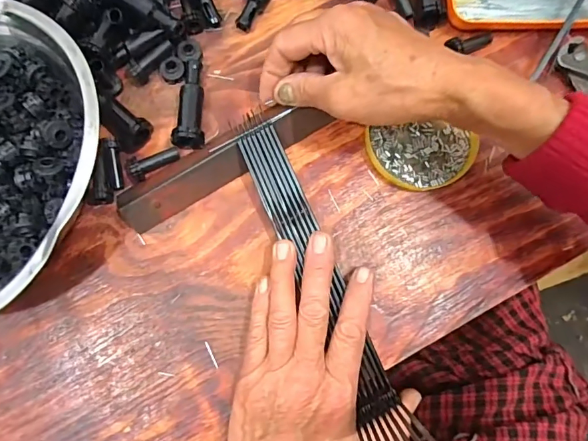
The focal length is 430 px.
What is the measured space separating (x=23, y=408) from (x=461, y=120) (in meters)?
0.346

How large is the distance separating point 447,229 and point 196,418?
0.231 meters

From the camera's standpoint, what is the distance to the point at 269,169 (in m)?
0.312

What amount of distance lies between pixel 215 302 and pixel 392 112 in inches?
7.02

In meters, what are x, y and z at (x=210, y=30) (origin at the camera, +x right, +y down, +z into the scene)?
(-0.067, -0.152, 0.342)

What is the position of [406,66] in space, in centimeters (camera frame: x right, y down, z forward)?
(6.4, -8.8, 25.1)

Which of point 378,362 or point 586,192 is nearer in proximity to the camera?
point 586,192

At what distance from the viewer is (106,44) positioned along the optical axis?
0.315 meters

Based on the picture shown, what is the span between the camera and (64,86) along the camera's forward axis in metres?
0.304

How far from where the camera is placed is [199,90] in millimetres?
320

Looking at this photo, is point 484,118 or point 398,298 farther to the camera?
point 398,298

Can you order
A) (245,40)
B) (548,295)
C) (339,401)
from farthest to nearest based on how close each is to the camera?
(548,295), (245,40), (339,401)

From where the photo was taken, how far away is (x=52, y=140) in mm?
285

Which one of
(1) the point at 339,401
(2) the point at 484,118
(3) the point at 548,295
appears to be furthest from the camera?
(3) the point at 548,295

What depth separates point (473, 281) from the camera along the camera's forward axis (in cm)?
33.2

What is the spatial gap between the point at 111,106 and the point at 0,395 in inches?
8.67

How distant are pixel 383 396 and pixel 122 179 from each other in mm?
245

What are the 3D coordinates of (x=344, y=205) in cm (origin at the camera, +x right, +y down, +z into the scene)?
(3.7, -1.2, 33.0)

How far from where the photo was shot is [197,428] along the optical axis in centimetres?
30.4

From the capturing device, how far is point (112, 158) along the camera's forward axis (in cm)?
31.2

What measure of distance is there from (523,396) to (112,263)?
17.84 inches

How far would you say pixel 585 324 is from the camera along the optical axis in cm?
111.0

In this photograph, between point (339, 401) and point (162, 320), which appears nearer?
point (339, 401)
